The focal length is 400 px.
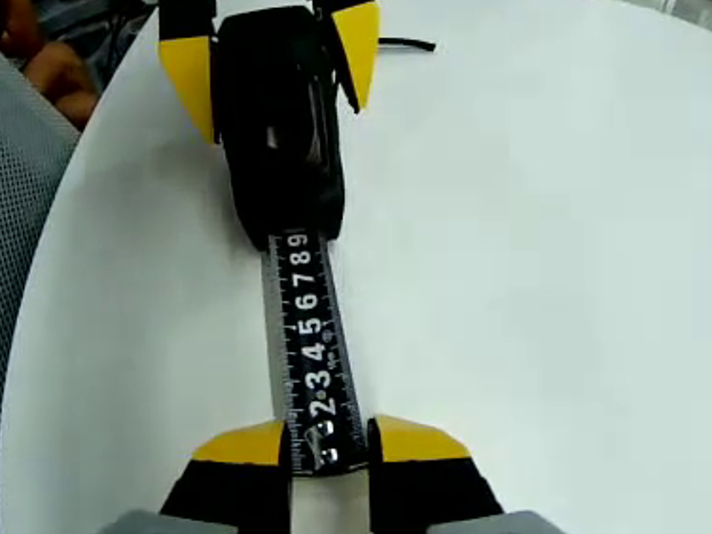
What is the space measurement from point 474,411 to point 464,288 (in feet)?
0.17

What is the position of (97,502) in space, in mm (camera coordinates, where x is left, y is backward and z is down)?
(93, -107, 91)

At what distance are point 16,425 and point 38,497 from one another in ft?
0.12

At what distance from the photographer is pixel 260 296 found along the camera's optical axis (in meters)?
0.16

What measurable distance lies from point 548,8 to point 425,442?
507mm

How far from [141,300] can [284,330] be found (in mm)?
74

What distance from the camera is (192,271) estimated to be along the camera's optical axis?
0.545 ft

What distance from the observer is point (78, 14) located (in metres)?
0.71

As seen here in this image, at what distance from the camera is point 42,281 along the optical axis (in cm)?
16.0

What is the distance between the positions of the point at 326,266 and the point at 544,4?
472mm

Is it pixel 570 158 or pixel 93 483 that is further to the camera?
pixel 570 158

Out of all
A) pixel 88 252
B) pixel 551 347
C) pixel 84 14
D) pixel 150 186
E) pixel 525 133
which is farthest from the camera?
pixel 84 14

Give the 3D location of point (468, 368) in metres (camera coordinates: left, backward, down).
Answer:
(-0.043, -0.145, 0.039)

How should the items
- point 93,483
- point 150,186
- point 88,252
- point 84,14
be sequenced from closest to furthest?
point 93,483 < point 88,252 < point 150,186 < point 84,14

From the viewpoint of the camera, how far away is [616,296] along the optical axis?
0.16 m

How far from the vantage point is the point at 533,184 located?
0.653ft

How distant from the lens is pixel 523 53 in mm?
292

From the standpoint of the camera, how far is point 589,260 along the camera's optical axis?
0.564 ft

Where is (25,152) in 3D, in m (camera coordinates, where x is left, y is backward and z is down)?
(0.215, -0.188, -0.070)

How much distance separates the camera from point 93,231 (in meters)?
0.18

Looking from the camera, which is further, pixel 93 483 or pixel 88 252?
pixel 88 252

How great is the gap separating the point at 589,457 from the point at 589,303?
0.225ft
